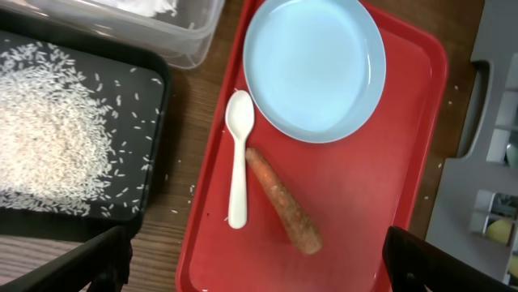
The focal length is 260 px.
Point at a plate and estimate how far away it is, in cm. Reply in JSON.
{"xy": [313, 55], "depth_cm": 32.5}
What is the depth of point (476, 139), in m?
0.367
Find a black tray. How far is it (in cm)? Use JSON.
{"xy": [61, 226], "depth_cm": 25.3}
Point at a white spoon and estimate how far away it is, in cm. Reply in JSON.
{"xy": [239, 106], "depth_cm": 29.8}
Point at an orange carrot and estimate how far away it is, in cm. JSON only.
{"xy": [303, 232], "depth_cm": 30.3}
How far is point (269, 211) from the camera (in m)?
0.326
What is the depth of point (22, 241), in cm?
26.1
